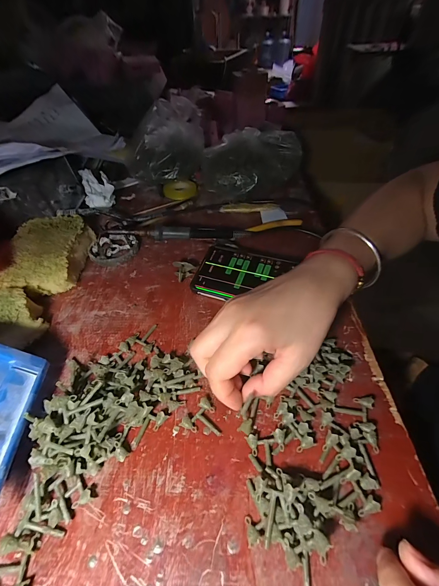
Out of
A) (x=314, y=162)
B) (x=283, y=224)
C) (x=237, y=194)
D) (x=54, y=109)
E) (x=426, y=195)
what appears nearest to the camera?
(x=426, y=195)

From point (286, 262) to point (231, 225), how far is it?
0.465ft

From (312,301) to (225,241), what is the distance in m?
0.216

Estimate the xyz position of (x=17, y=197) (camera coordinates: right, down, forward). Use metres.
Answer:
(-0.285, -0.134, 0.391)

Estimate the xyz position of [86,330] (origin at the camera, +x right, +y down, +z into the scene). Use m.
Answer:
(-0.153, 0.043, 0.319)

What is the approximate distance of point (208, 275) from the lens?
0.350m

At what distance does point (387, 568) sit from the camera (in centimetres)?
15.1

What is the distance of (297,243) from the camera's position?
0.401m

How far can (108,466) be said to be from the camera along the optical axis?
8.82 inches

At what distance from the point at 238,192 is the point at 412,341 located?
46.01 inches

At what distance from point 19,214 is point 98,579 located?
43.7 cm

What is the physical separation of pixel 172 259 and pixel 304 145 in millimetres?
468

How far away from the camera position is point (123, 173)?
1.939ft

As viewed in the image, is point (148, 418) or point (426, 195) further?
point (426, 195)

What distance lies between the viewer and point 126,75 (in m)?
0.626

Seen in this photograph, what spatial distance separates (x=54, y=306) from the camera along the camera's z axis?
0.346 metres

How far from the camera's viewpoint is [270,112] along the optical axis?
2.222ft

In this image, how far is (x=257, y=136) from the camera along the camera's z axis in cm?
50.1

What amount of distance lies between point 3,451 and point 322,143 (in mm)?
754

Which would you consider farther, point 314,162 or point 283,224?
point 314,162

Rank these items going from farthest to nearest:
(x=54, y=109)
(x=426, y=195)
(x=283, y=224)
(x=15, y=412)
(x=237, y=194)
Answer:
1. (x=54, y=109)
2. (x=237, y=194)
3. (x=283, y=224)
4. (x=426, y=195)
5. (x=15, y=412)

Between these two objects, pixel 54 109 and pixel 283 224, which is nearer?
pixel 283 224

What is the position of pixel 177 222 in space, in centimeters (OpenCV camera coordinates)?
(-6.9, -11.7, 46.1)
